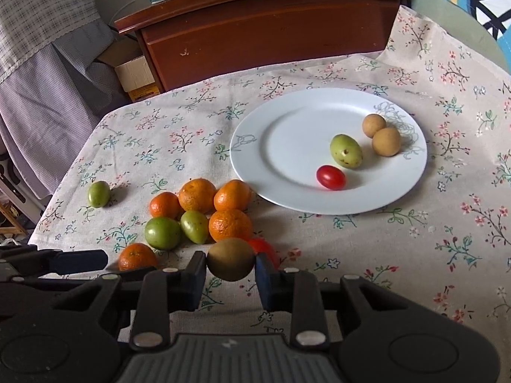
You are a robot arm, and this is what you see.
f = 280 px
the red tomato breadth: 0.027 m
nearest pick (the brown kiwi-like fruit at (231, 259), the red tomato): the brown kiwi-like fruit
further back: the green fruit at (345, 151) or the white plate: the white plate
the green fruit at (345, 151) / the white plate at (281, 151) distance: 0.073 m
